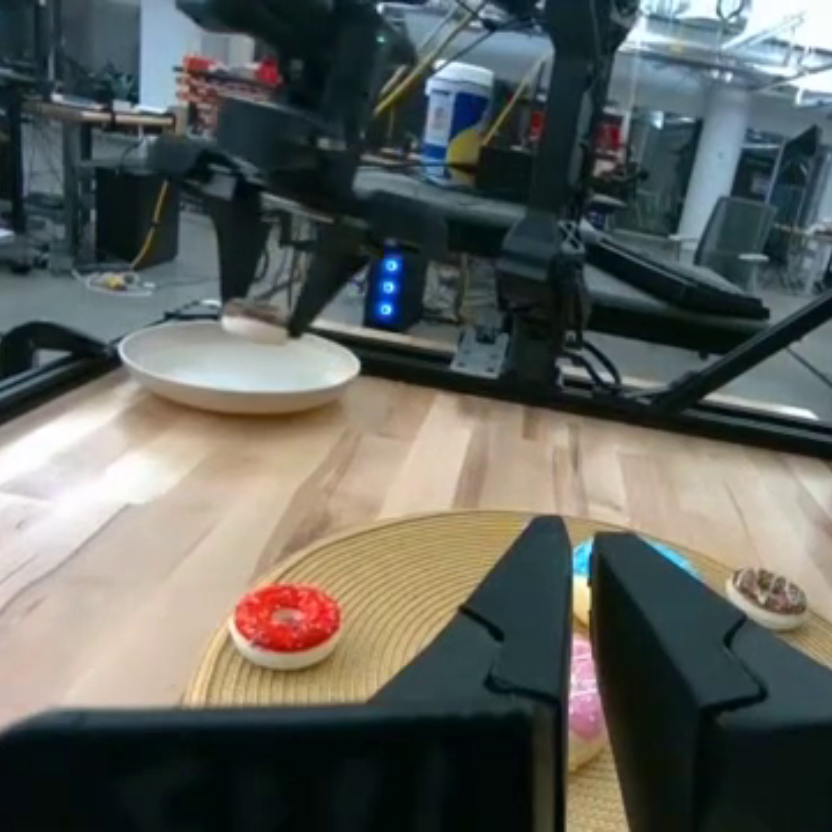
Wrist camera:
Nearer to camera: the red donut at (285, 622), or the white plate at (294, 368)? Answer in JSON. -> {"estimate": "red donut"}
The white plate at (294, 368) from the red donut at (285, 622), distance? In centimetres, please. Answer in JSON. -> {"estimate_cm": 36.2}
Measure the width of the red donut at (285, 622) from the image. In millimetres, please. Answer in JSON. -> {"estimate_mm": 46}
